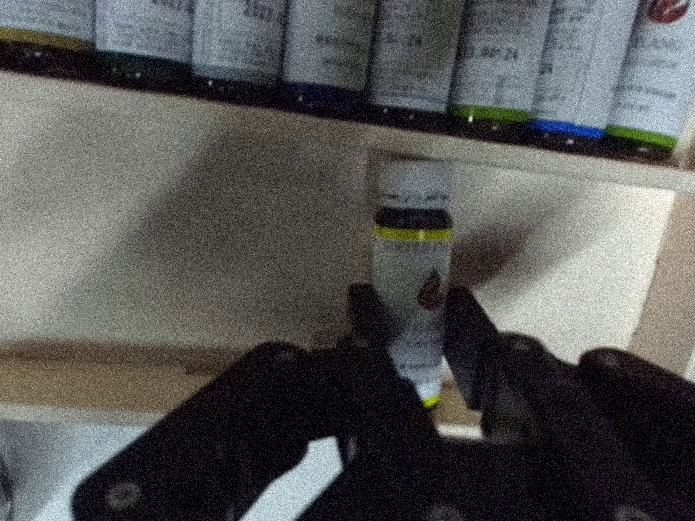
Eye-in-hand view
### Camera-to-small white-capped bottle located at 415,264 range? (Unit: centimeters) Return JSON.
{"result_cm": 15.4}

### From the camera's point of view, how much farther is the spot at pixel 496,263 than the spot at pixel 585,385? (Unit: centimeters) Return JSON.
{"result_cm": 6.0}

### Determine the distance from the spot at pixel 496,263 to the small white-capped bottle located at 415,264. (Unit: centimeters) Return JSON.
{"result_cm": 4.2}

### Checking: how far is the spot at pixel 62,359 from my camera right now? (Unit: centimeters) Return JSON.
{"result_cm": 16.5}

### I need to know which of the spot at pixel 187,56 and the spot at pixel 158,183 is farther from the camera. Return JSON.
{"result": "spot at pixel 158,183"}

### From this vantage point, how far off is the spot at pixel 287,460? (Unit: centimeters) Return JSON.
{"result_cm": 11.9}

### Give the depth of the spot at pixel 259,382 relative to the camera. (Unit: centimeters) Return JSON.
{"result_cm": 10.9}

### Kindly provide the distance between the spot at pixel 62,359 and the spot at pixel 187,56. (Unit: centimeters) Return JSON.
{"result_cm": 10.3}

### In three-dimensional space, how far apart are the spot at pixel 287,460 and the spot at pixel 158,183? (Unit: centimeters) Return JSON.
{"result_cm": 8.9}

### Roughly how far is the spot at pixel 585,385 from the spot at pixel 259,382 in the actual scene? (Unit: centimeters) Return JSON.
{"result_cm": 7.3}

